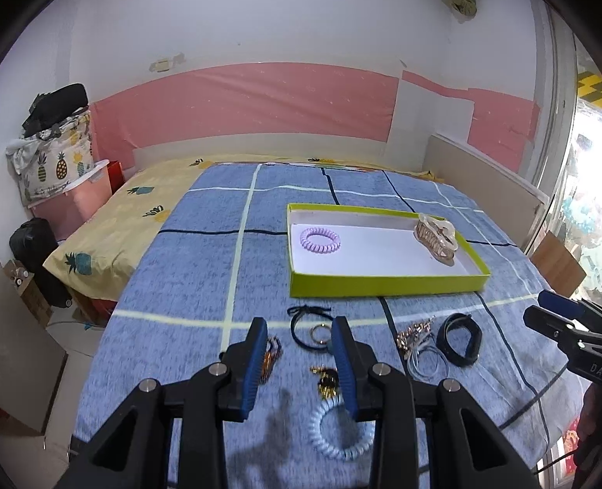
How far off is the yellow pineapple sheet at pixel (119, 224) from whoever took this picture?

~773 mm

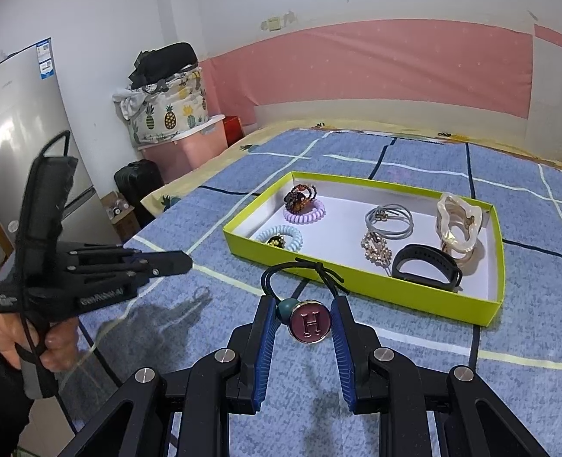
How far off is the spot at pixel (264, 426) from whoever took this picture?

~142 mm

